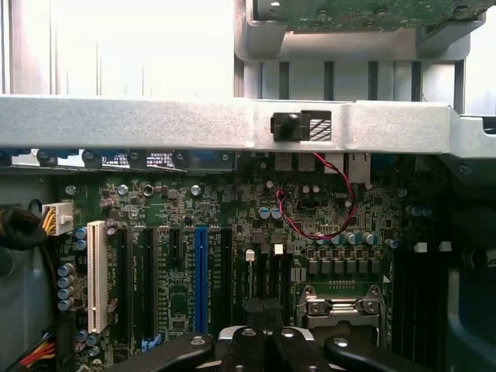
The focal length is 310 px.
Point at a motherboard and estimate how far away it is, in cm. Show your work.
Location: (173, 253)
Edges: (66, 271), (422, 244)
Apparent span = √((422 - 66)² + (271 - 244)²) = 357 px
True span ≈ 28.6 cm
Depth = focal length · true span / apparent span = 310 · 28.6 / 357 = 24.8 cm
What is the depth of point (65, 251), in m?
0.248
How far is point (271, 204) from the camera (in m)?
0.253
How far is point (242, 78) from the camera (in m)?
0.262
